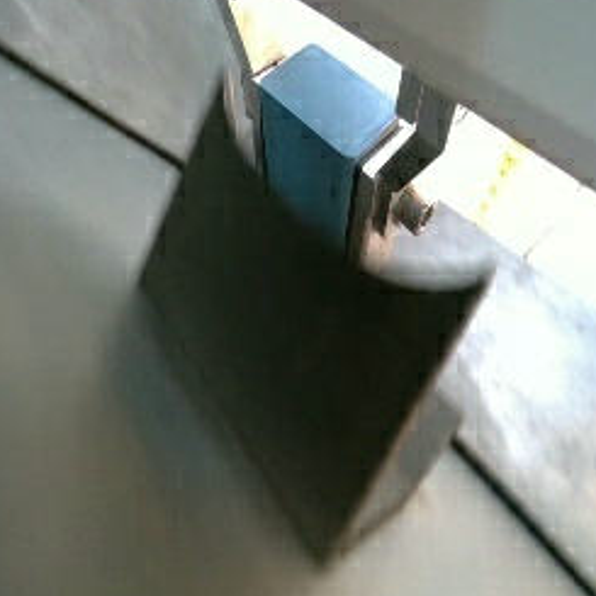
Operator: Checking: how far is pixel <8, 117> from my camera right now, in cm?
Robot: 21.0
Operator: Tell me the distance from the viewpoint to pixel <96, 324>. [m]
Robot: 0.122
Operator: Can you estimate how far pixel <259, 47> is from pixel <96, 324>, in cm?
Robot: 8.5
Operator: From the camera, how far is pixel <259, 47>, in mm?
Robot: 120
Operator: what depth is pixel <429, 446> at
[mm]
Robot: 176
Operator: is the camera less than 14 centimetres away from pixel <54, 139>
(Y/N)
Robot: N
